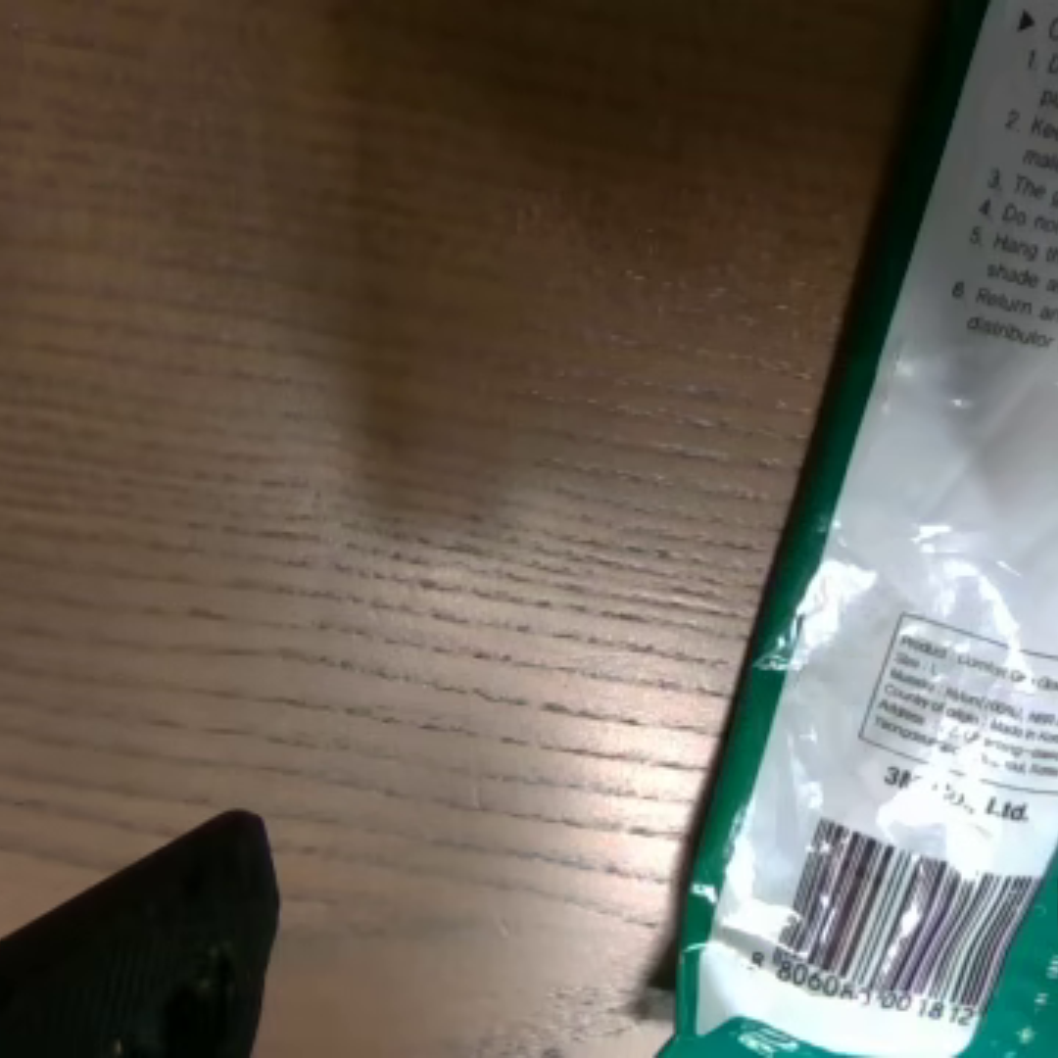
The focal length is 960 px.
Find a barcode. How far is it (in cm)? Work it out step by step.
Position in the image: (903, 927)
Edge pixels: (798, 892), (1005, 949)
Size in the image = √((1005 − 798)² + (949 − 892)²) = 215 px
Physical size ≈ 3.4 cm
Depth = focal length × physical size / size in the image = 960 × 3.4 / 215 = 15.2 cm
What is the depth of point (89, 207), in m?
0.124
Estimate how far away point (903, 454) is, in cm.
12.9
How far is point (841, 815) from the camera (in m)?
0.147
